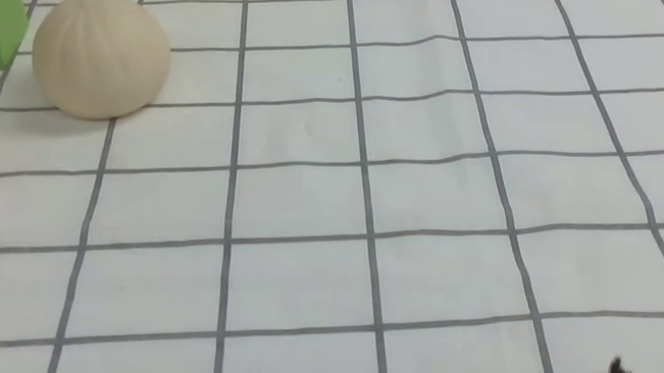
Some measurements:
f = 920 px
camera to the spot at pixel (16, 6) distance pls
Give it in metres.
The depth is 0.402 metres.
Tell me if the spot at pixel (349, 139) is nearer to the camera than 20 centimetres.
no
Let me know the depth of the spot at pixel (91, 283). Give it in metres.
0.297 metres.
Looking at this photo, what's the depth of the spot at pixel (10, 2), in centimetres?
Somewhere near 39.4 centimetres.
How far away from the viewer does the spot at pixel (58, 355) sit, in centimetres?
27.5 centimetres from the camera.
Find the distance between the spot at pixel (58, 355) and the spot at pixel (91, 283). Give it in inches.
Somewhere around 1.1 inches.
